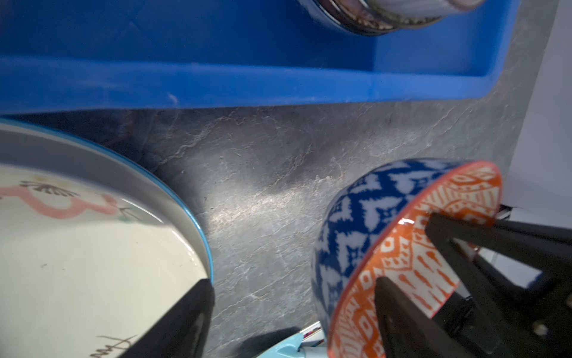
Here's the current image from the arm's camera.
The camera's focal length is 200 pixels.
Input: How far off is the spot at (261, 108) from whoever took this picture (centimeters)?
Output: Approx. 16.9 cm
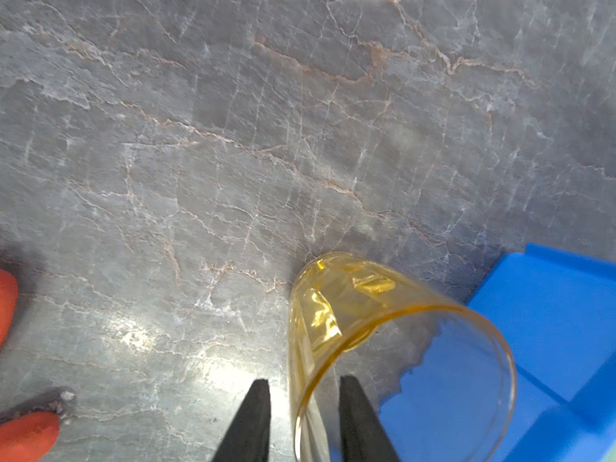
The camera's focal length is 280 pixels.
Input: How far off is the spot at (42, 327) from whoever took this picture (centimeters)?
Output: Approx. 15.2 cm
